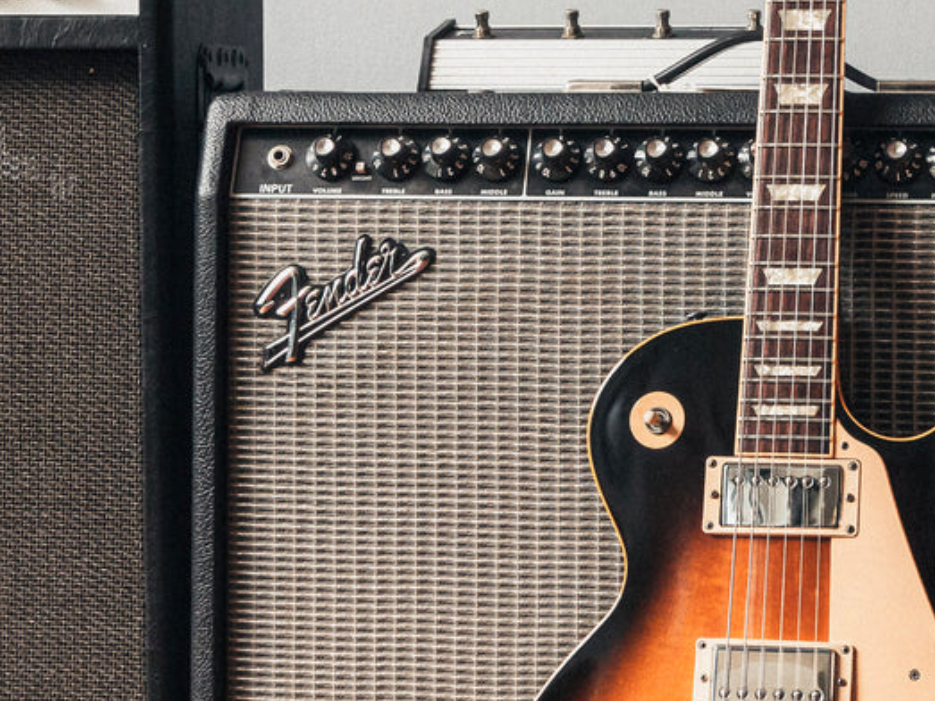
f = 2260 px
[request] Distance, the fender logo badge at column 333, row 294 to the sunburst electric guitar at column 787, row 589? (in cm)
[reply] 36.2cm
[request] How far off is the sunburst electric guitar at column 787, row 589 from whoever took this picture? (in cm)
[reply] 138.6cm
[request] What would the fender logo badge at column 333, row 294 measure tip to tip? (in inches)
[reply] 5.2in
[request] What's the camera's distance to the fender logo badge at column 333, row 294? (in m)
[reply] 1.487m
